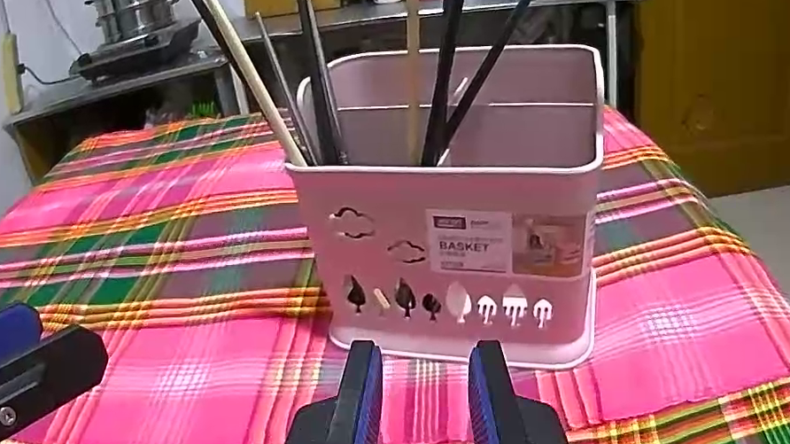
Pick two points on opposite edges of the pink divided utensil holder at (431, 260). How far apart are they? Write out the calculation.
True size ~ 13.6 cm
Edges: (296, 193), (594, 208)
Size in the image = sqrt((594 - 296)**2 + (208 - 193)**2) = 298 px
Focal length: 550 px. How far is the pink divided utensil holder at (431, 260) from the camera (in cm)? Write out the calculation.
Distance from the camera = focal length * true size / size in the image = 550 * 13.6 / 298 = 25.1 cm
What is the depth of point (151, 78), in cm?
123.8
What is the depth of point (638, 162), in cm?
42.5
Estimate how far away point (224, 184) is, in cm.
48.8
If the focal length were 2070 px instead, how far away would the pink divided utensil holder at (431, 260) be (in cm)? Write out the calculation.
Distance from the camera = focal length * true size / size in the image = 2070 * 13.6 / 298 = 94.5 cm
